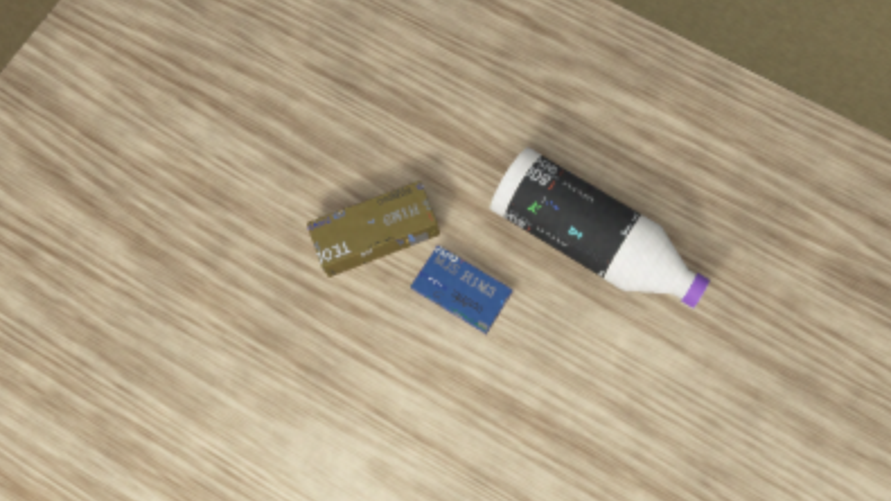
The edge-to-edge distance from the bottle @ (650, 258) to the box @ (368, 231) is 5 cm.
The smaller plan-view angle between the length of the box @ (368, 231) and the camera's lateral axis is 21 degrees.
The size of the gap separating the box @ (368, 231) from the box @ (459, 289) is 1 cm.
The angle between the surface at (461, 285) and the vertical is 90 degrees.
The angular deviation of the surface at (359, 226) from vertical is 90 degrees.
